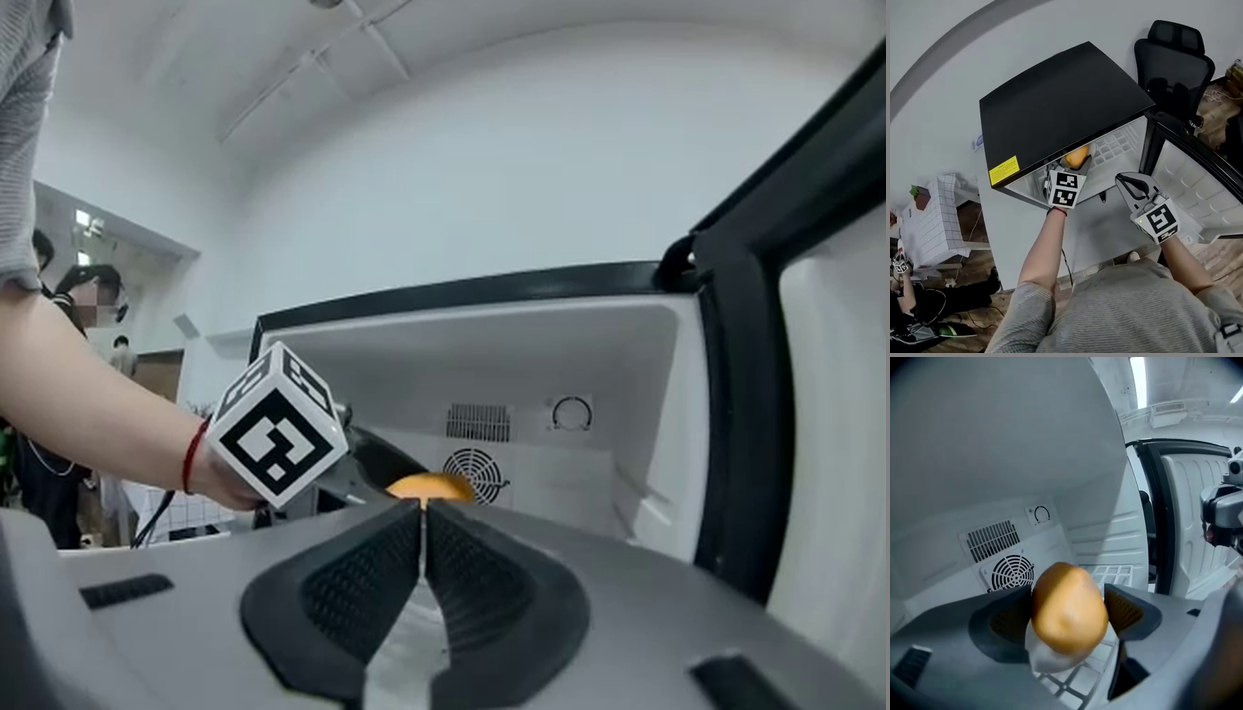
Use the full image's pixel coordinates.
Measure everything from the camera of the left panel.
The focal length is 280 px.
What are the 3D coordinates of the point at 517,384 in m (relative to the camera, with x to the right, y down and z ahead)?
(0.100, 0.039, 0.368)

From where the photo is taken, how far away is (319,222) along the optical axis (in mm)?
1361

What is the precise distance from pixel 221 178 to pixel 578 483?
119.96 inches

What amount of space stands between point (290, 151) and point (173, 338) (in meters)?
1.80

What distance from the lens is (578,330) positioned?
0.18m

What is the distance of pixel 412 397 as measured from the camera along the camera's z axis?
1.401 ft

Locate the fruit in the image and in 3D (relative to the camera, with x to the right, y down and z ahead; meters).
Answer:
(427, 489), at (-0.013, 0.122, 0.242)

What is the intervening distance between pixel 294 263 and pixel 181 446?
4.890 ft

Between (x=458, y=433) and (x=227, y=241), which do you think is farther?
(x=227, y=241)

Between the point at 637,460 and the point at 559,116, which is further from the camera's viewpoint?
the point at 559,116

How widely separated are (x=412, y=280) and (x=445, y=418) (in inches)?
29.09

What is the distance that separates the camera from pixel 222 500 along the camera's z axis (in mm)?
160

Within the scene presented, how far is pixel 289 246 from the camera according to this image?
4.730 feet

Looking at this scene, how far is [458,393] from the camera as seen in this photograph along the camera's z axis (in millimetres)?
399

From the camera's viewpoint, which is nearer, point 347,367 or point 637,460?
point 637,460

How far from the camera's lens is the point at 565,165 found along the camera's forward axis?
0.87 metres

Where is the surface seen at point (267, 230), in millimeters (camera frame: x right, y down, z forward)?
(-1184, -866, 1627)

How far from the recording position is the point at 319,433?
154mm
